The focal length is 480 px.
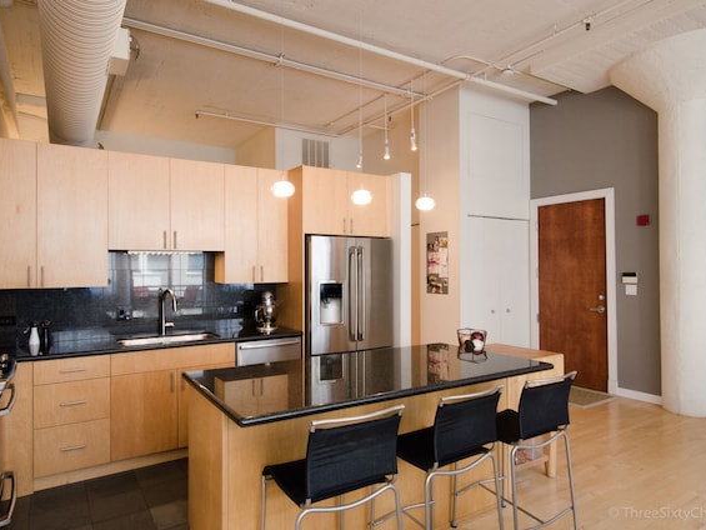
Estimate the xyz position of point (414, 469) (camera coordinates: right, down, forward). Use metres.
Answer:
(0.33, 1.09, 2.56)

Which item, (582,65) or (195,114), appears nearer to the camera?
(582,65)

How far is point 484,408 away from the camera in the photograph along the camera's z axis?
2.24 metres

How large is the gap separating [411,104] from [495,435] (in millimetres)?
4004

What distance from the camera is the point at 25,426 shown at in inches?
122

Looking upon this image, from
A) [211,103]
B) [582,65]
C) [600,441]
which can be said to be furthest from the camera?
[211,103]

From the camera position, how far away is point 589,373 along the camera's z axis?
215 inches

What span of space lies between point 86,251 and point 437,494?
295 centimetres

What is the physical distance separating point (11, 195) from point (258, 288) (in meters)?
2.10

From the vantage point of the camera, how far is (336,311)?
4.36 m

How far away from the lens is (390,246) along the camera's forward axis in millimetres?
4686

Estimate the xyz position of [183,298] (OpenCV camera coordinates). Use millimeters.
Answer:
(-1532, 299, 4330)

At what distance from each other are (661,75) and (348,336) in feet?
12.2

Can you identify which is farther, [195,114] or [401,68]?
[195,114]

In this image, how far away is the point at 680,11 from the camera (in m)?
3.67

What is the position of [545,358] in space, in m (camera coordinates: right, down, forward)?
(1.29, 0.62, 3.20)

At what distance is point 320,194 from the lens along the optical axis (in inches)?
174

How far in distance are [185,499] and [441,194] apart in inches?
158

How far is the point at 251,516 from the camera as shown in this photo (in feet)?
6.95

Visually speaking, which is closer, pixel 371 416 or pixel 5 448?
pixel 371 416

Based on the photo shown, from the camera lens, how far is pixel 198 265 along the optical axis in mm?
4400

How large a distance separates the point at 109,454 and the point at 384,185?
325 cm

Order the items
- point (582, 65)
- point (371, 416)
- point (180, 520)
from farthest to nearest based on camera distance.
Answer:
point (582, 65) > point (180, 520) > point (371, 416)
